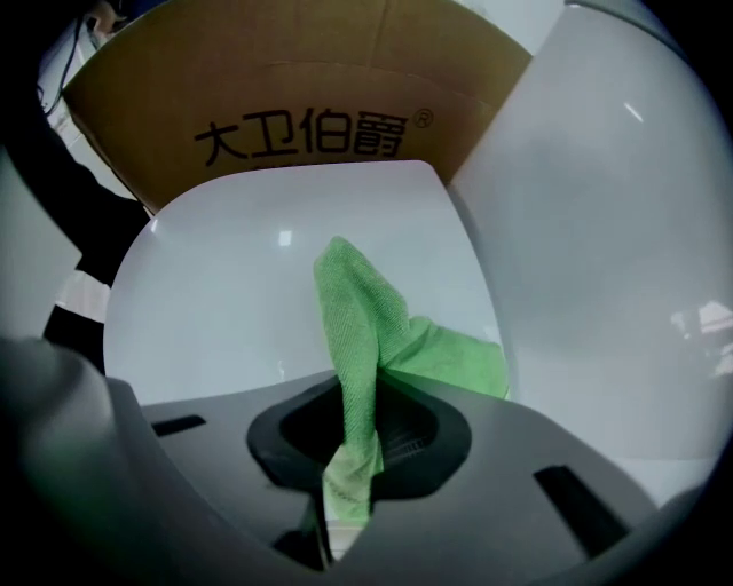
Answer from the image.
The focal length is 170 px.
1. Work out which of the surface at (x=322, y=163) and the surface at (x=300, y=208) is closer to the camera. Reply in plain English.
Of the surface at (x=322, y=163) and the surface at (x=300, y=208), the camera is closer to the surface at (x=300, y=208).
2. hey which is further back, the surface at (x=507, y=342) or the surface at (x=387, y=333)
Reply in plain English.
As for the surface at (x=507, y=342) and the surface at (x=387, y=333), the farther away is the surface at (x=507, y=342).
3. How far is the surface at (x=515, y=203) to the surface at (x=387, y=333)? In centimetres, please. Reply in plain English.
The distance from the surface at (x=515, y=203) to the surface at (x=387, y=333) is 17.7 cm.
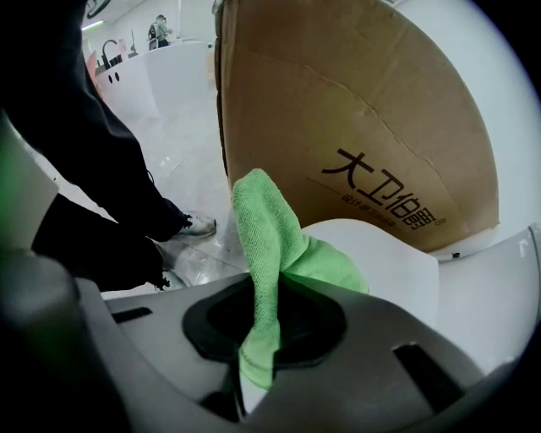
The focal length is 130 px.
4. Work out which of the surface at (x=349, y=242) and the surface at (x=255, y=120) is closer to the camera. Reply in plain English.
Of the surface at (x=349, y=242) and the surface at (x=255, y=120), the camera is closer to the surface at (x=349, y=242).
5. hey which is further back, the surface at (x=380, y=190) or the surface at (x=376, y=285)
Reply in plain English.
As for the surface at (x=380, y=190) and the surface at (x=376, y=285), the farther away is the surface at (x=380, y=190).
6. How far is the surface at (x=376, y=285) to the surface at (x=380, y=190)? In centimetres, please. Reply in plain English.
The distance from the surface at (x=376, y=285) to the surface at (x=380, y=190) is 18.7 cm.
